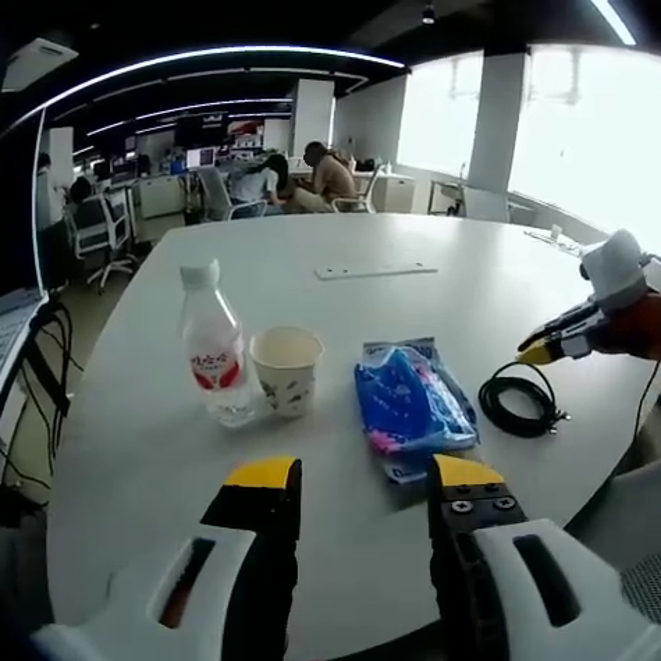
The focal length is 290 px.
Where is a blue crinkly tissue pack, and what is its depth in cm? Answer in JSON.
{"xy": [419, 413], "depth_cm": 28.7}
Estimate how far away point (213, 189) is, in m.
1.933
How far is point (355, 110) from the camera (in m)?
4.936
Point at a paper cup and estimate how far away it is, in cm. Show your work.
Pixel: (287, 354)
Edges: (286, 327), (286, 416)
Size in the image = 416 - 327 = 89 px
Real size: about 9.4 cm
Depth = focal length * real size / size in the image = 290 * 9.4 / 89 = 30.6 cm
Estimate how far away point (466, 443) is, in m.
0.264
